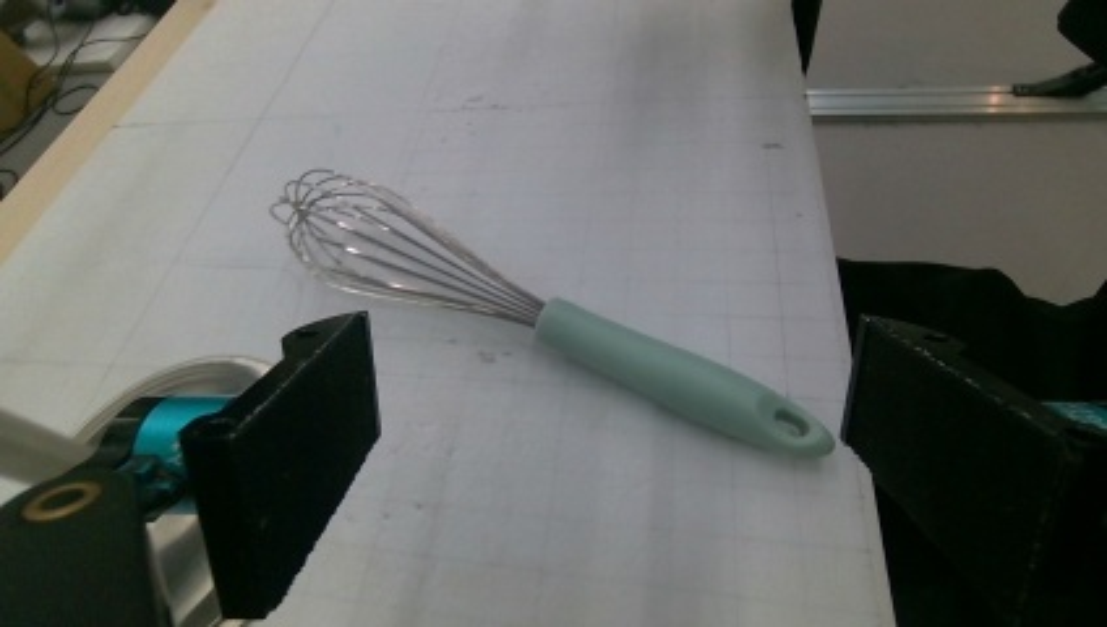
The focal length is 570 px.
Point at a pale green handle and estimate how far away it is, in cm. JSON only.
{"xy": [706, 393], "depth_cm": 22.5}
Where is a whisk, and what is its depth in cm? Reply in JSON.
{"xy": [374, 249], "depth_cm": 32.3}
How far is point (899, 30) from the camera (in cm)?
122.0
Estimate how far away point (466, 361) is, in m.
0.273
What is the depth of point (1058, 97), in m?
1.073
